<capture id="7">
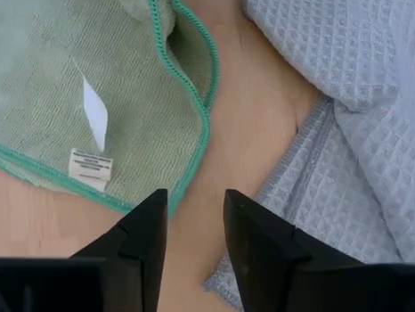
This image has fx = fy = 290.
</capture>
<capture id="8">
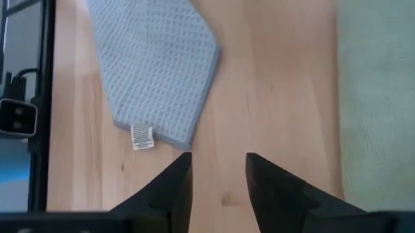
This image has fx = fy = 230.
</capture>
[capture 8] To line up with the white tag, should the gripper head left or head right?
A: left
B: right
A: left

